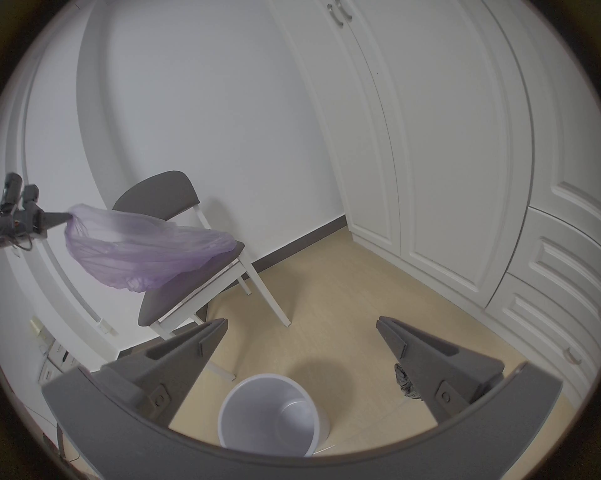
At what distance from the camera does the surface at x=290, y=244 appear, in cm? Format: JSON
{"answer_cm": 111.3}
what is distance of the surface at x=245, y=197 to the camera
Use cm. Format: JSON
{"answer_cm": 90.0}
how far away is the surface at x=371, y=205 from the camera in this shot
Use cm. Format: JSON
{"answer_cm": 68.6}
